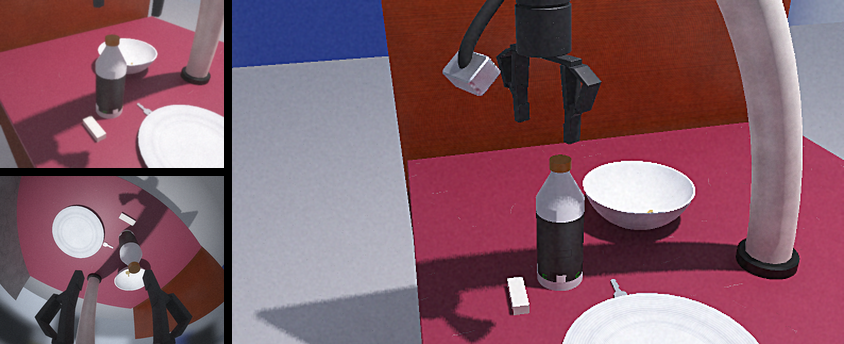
How far is the point at (137,179) from me, looking through this camera, in m? Number only.
0.714
Depth estimate for the block @ (127,219), please. Report lengths in m. Number only.
0.301
Check the photo: how much farther is the plate @ (78,232) than the bottle @ (130,251), in m? Number only.
0.118
So is the bowl @ (130,280) further from the camera than 1 metre, would you say? (Y/N)
N
I'd like the distance from the camera to the key @ (106,244). Report lengths in m. Number only.
0.386
Is the point at (36,208) more distant from the camera than 0.6 metres? (Y/N)
N
How far does the bowl @ (130,280) sit from the plate @ (78,232), in m? Number only.
0.398
